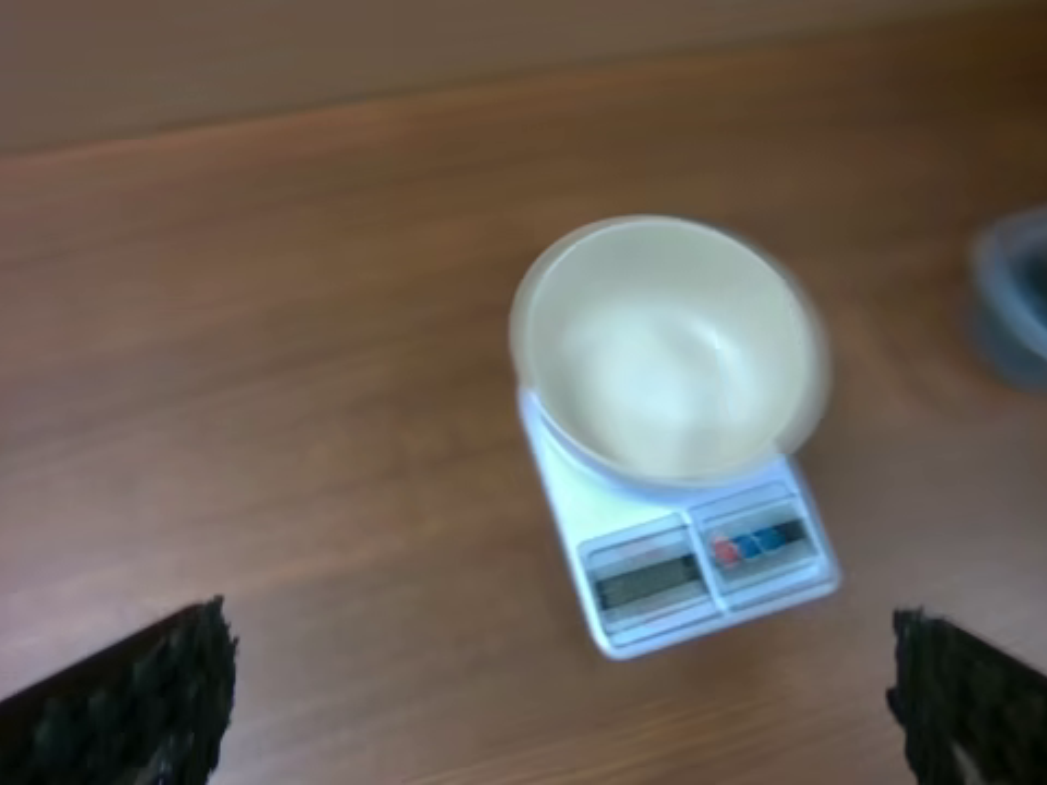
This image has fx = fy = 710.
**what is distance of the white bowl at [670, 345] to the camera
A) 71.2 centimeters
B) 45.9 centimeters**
B

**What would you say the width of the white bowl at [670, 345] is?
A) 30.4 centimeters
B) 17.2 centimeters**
B

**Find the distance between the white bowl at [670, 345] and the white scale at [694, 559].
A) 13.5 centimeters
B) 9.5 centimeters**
A

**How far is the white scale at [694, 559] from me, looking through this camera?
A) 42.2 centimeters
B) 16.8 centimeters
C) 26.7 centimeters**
A

